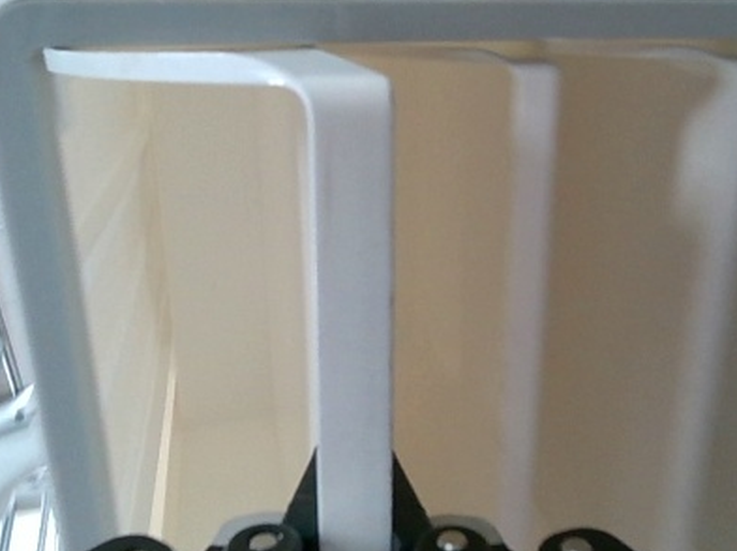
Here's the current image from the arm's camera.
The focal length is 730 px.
1. how far away is the spot at x=342, y=467 from the camera in this shot
12.4 cm
2. how far away is the spot at x=379, y=446 from the camera in this shot
12.3 cm
3. how far away is the spot at x=676, y=521 from the camera in this shot
27.0 cm
4. how far away is the spot at x=302, y=437 from the camera in this shot
42.2 cm
5. how far away is the spot at x=649, y=362 from the camera in this shot
26.7 cm
6. how far away is the spot at x=692, y=267 from the camera in this shot
24.1 cm
